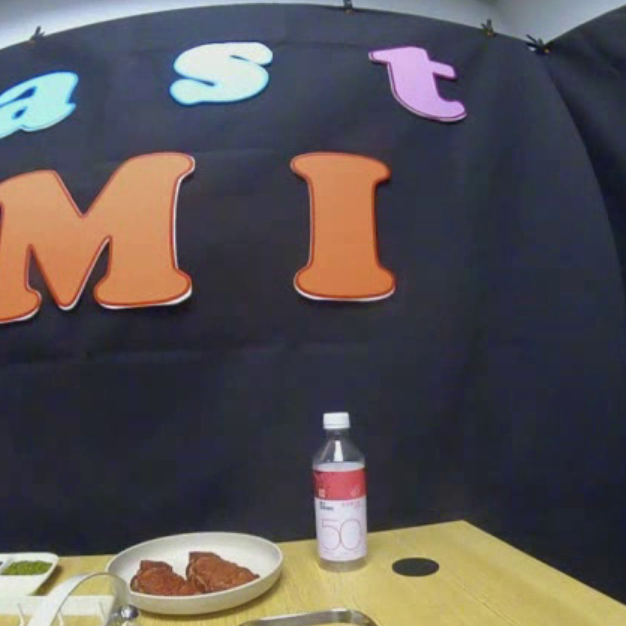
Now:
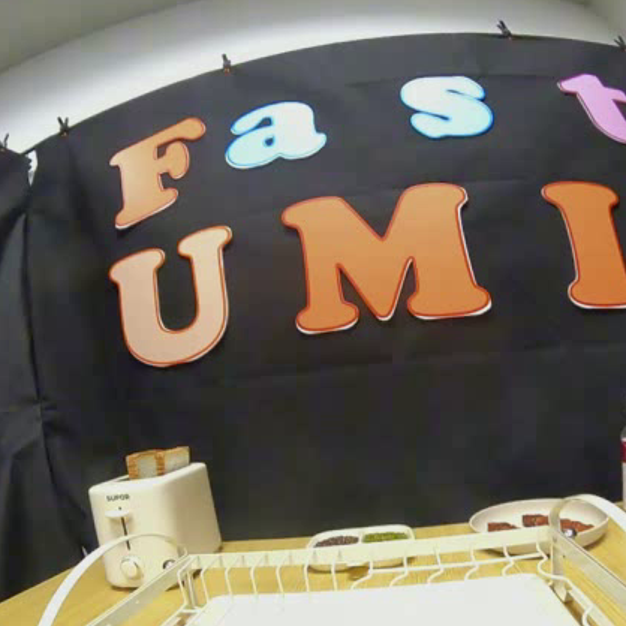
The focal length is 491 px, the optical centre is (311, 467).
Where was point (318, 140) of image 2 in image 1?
[65, 109]
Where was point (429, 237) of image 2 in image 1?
[134, 213]
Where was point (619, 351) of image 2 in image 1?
[353, 353]
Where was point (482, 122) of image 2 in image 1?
[252, 87]
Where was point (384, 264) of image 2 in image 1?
[78, 244]
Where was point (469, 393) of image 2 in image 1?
[148, 399]
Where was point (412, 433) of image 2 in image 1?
[80, 445]
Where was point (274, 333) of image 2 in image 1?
out of view
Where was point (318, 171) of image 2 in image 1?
[52, 143]
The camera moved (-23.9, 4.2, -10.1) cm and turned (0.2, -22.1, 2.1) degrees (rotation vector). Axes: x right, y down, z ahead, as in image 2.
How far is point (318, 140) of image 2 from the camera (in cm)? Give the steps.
Same point in image 1: (65, 109)
Lens distortion: too large to triangulate
Estimated depth ≈ 79.1 cm
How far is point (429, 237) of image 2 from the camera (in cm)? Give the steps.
Same point in image 1: (134, 213)
Lens distortion: too large to triangulate
Estimated depth ≈ 77.3 cm
